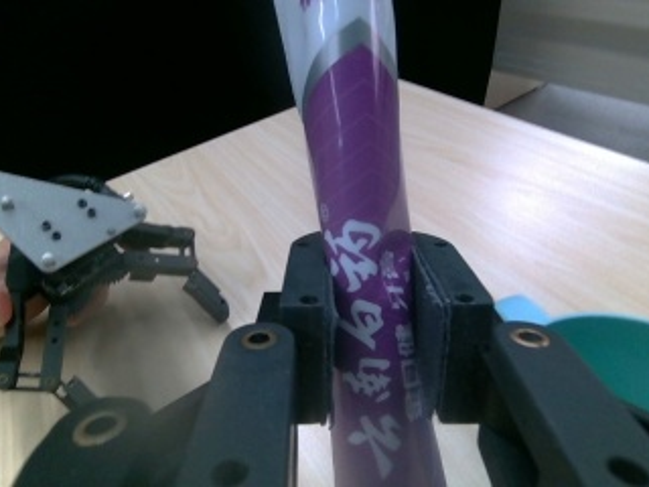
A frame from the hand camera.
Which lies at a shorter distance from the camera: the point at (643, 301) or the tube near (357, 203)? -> In this photo, of the point at (643, 301) and the tube near (357, 203), the one closer to the camera is the tube near (357, 203).
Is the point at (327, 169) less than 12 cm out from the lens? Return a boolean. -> true
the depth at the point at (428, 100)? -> The camera depth at the point at (428, 100) is 58.4 cm.
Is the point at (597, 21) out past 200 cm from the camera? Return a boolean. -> false
